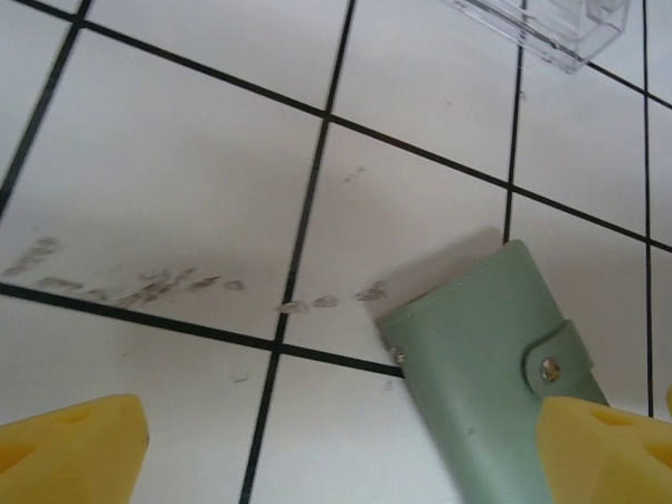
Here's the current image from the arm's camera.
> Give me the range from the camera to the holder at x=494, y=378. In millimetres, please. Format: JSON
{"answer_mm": 172}
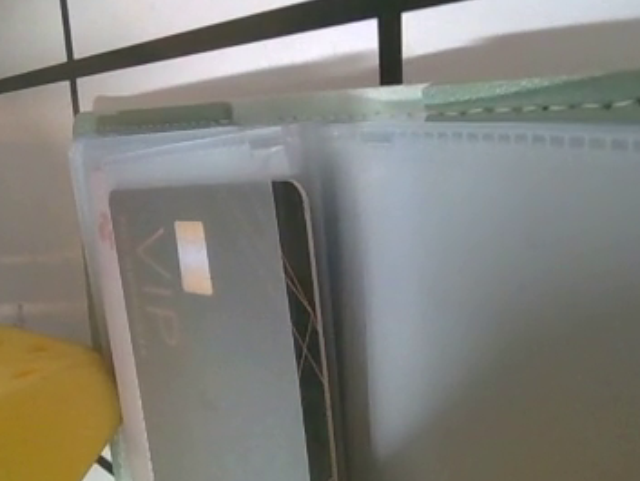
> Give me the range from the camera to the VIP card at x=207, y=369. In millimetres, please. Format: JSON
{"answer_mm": 113}
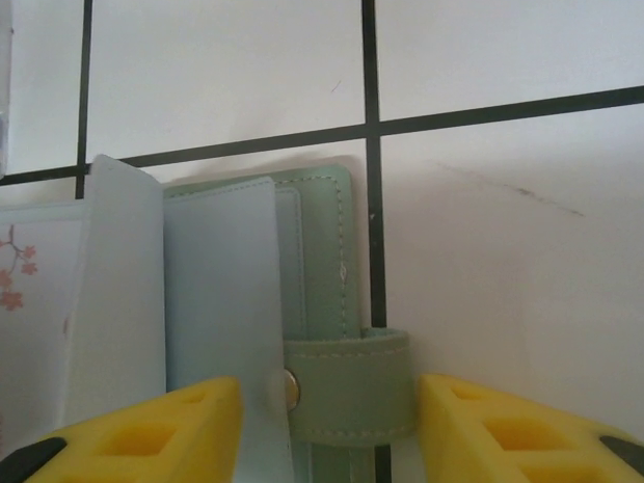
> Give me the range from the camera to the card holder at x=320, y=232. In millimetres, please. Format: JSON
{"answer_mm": 104}
